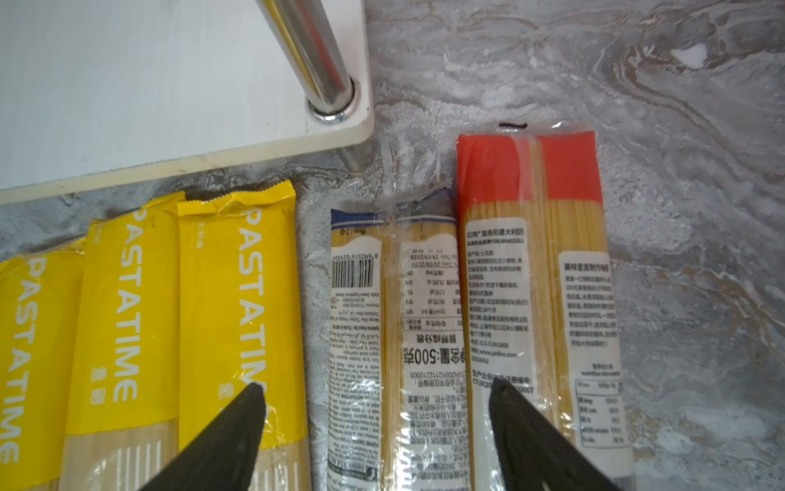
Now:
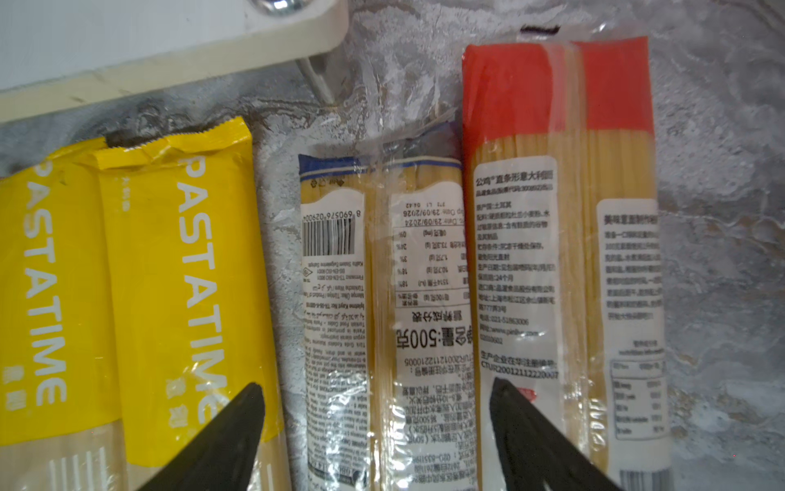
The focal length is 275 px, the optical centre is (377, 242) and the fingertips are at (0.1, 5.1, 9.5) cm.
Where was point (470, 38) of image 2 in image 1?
[463, 126]
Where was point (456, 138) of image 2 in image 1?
[451, 201]
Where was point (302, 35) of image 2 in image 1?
[343, 136]
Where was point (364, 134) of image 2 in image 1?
[381, 194]
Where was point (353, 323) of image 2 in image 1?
[369, 342]
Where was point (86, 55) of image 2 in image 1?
[194, 143]
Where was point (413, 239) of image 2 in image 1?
[418, 277]
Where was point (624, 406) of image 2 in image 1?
[587, 419]
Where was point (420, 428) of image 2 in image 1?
[422, 431]
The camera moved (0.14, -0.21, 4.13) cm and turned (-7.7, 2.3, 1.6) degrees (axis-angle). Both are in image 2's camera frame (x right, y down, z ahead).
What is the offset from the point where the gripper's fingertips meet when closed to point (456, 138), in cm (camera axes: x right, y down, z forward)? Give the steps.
In image 1: (451, 201)
Lens distortion: small, but non-square pixels can throw off triangulation
Depth by eye ≈ 14.1 cm
Right of the camera ≈ 4.1 cm
Down from the camera ≈ -5.0 cm
Offset = (right, down, depth) - fingertips = (4.1, -5.0, 14.1) - (0.1, 5.1, 9.5) = (4.0, -10.1, 4.6) cm
Is that point where the fingertips would close? no
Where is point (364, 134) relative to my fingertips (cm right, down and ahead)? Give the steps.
In image 1: (381, 194)
Lens distortion: small, but non-square pixels can throw off triangulation
Depth by eye ≈ 16.6 cm
Right of the camera ≈ -0.8 cm
Down from the camera ≈ -6.1 cm
Offset = (right, down, depth) - fingertips = (-0.8, -6.1, 16.6) - (0.1, 5.1, 9.5) = (-0.9, -11.2, 7.1) cm
Is that point where the fingertips would close? no
